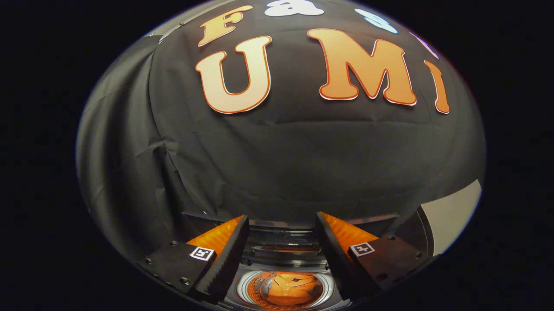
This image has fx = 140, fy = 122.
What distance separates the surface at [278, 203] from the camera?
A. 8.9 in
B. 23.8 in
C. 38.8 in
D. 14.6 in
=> B.
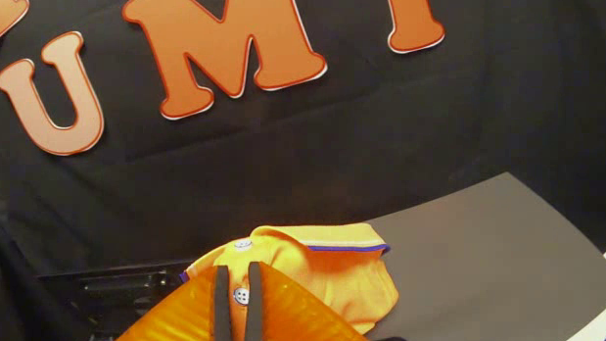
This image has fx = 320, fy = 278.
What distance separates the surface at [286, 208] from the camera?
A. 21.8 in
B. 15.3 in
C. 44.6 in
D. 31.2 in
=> D.
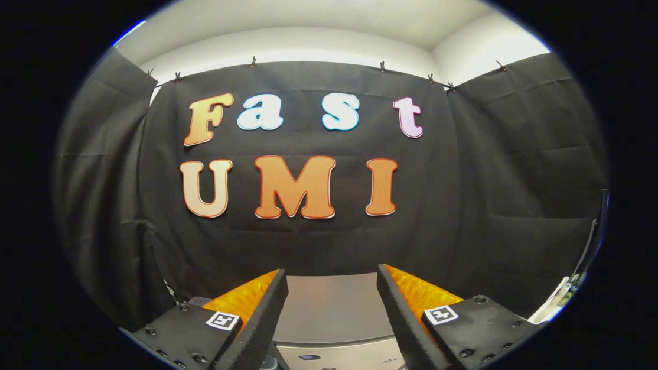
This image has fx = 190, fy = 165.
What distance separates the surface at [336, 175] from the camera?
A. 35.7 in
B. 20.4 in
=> A.
